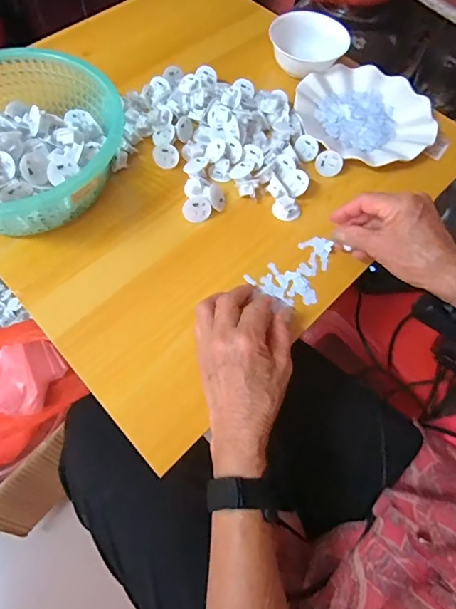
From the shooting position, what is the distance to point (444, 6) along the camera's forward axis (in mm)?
647

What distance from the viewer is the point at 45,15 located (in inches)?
37.06

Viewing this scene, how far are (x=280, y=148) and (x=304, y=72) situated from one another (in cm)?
15.2

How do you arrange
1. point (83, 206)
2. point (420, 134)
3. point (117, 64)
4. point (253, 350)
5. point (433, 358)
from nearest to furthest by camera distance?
point (253, 350) → point (83, 206) → point (420, 134) → point (117, 64) → point (433, 358)

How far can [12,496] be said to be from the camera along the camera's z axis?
68.0 cm

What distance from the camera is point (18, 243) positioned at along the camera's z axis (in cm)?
45.8

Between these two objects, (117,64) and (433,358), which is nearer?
(117,64)

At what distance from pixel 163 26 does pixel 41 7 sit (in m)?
0.542

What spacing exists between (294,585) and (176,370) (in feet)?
0.735

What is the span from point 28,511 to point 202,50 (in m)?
0.806

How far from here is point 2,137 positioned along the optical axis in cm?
41.6

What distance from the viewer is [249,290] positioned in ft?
1.432

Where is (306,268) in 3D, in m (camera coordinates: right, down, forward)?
(0.086, -0.045, 0.477)

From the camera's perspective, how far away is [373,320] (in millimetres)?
723

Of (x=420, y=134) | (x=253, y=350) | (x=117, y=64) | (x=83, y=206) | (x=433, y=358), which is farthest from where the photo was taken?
(x=433, y=358)

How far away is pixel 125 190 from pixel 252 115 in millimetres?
193

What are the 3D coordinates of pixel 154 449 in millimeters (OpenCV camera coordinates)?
(-67, 126, 389)

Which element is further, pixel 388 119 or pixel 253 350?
pixel 388 119

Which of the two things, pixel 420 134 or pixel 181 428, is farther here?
pixel 420 134

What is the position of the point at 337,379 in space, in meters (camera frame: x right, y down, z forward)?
(0.134, 0.088, 0.546)

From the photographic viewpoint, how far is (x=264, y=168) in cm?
51.6

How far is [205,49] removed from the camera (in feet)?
2.096

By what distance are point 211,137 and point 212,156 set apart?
3.4cm
